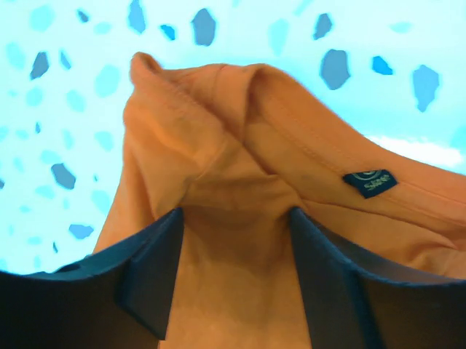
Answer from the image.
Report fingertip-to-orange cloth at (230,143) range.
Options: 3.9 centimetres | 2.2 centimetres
3.9 centimetres
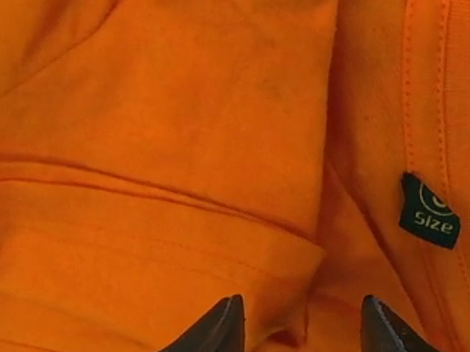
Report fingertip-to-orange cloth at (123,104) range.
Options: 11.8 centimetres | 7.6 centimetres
7.6 centimetres
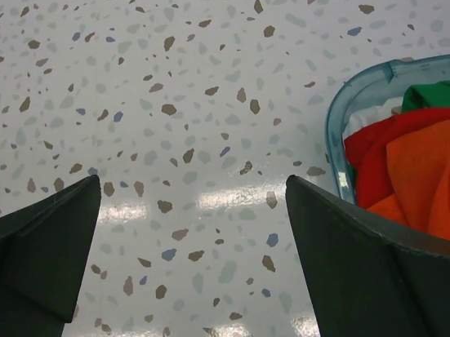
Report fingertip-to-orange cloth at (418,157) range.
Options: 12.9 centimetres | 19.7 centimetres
19.7 centimetres
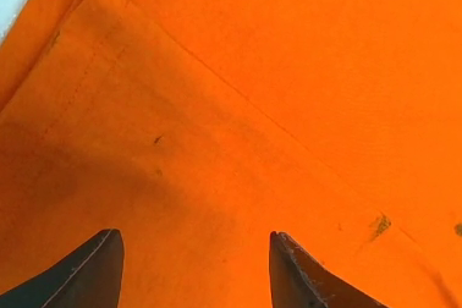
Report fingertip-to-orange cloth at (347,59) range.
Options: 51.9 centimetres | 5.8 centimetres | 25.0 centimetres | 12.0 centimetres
12.0 centimetres
